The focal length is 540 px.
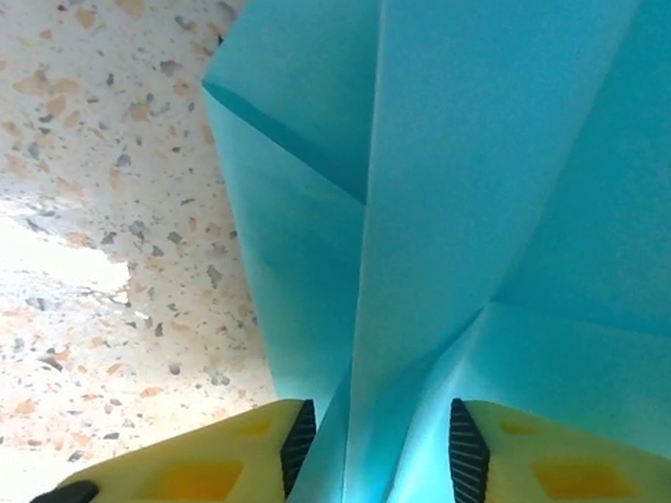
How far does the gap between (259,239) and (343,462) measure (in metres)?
0.05

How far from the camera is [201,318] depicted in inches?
4.04

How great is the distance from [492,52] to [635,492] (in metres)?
0.07

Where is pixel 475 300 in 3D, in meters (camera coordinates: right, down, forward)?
(0.027, 0.009, 0.102)

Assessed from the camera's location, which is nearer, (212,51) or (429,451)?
(212,51)

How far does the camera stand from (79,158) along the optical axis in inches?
3.44

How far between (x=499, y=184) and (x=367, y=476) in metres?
0.06

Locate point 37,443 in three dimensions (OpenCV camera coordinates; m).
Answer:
(-0.056, 0.036, 0.107)

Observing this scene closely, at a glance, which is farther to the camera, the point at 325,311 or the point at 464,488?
the point at 325,311

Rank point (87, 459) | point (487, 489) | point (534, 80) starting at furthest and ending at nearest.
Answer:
point (87, 459) → point (534, 80) → point (487, 489)

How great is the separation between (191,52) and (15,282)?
0.05 m

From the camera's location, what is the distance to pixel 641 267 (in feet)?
0.32

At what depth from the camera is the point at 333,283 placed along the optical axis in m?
0.10

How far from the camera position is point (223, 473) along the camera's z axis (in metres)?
0.07

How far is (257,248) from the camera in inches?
3.86

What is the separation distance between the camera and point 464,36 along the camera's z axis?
0.09m

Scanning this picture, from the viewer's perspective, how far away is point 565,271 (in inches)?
3.95

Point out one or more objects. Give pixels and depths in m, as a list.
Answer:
- paper plane [486,166]: 0.093 m
